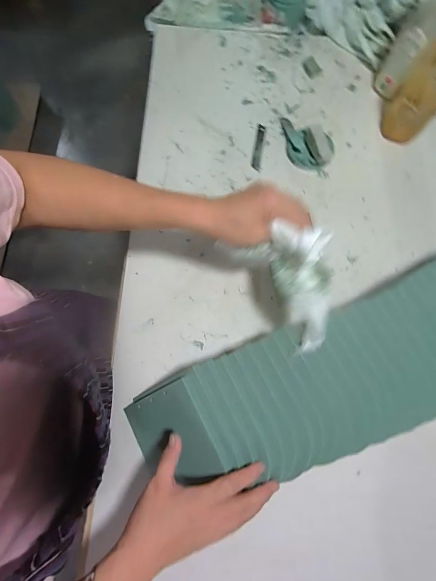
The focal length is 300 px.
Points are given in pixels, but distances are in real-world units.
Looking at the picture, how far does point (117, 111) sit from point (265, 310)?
1.767m

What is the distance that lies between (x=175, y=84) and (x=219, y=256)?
36.6 cm

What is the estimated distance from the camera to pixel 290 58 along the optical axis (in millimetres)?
627

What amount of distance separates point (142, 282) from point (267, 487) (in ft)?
1.140

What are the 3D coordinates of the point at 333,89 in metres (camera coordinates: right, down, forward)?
(0.234, -0.407, 0.614)

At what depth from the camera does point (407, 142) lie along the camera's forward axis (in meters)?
0.578

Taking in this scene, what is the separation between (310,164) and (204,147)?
0.203 m

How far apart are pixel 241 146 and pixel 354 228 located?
0.862ft

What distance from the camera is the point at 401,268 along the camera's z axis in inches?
20.61

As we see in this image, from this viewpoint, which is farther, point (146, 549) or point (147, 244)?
point (147, 244)

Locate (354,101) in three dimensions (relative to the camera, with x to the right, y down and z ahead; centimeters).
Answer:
(27.3, -37.8, 60.5)

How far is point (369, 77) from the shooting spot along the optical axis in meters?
0.617

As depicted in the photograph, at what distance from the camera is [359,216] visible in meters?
0.551

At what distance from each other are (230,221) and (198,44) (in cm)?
52.6

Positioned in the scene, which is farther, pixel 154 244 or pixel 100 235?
pixel 100 235

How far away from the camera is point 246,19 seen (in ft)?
2.227

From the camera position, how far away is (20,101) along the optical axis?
4.471 feet

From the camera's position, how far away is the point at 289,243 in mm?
356

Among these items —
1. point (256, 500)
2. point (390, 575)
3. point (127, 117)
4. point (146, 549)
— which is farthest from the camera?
point (127, 117)

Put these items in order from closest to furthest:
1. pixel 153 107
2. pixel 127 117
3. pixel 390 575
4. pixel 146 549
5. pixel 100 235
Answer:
1. pixel 146 549
2. pixel 390 575
3. pixel 153 107
4. pixel 100 235
5. pixel 127 117

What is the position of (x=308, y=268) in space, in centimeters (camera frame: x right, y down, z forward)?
(11.2, -2.8, 37.4)

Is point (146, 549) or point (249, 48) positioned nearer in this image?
point (146, 549)

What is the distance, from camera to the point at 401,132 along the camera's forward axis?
549mm
